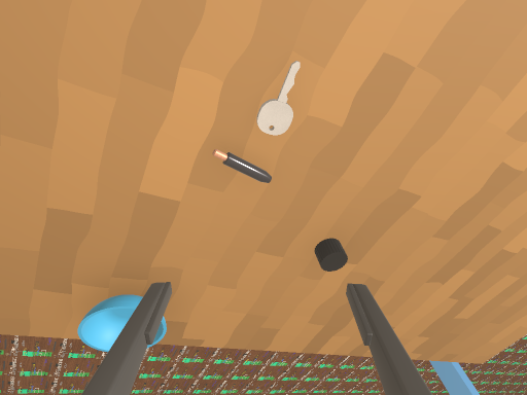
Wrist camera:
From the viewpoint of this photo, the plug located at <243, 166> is 24 cm away.
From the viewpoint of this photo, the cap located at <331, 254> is 31 cm away.
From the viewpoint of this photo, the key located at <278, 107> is 22 cm away.
